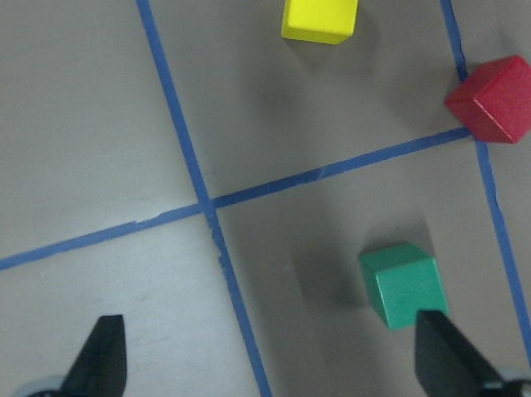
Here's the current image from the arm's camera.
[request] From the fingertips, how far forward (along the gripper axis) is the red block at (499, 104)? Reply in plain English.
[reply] The forward distance from the fingertips along the tool axis to the red block at (499, 104) is 207 millimeters.
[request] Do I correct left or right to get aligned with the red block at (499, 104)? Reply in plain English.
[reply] With respect to the fingers, the red block at (499, 104) is located on the right.
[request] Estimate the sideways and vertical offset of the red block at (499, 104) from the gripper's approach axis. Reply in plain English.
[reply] The alignment correction needed for the red block at (499, 104) in the gripper frame is 188 millimeters right and 71 millimeters up.
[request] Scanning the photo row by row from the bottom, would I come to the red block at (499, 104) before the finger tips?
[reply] No.
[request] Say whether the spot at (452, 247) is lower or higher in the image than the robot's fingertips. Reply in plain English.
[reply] The spot at (452, 247) is higher in the image.
